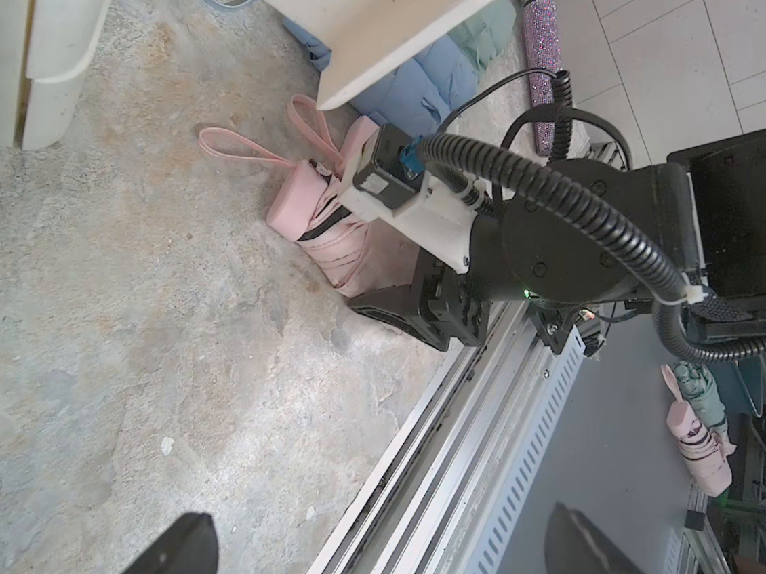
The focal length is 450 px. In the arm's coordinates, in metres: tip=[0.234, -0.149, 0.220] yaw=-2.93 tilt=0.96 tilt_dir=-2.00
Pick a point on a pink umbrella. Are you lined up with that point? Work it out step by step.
Pink umbrella: pixel (330, 242)
Going straight down, the gripper lands at: (135, 445)
Error right in the image ≈ 0.108 m
Error up in the image ≈ 0.124 m
Image right, in the arm's axes = (cos(yaw), sin(yaw)) = (cos(-2.93), sin(-2.93)) = (-0.978, -0.210)
Image up, in the arm's axes = (-sin(yaw), cos(yaw)) = (0.210, -0.978)
Move = error right · image right + error up · image up = 0.108 · (-0.978, -0.210) + 0.124 · (0.210, -0.978) = (-0.080, -0.144) m
New position = tip + move = (0.234, -0.149) + (-0.080, -0.144) = (0.154, -0.293) m
Length of the move = √((-0.080)² + (-0.144)²) = 0.165 m
Lined up (within 0.02 m)? 0.165 ≥ 0.02, so no
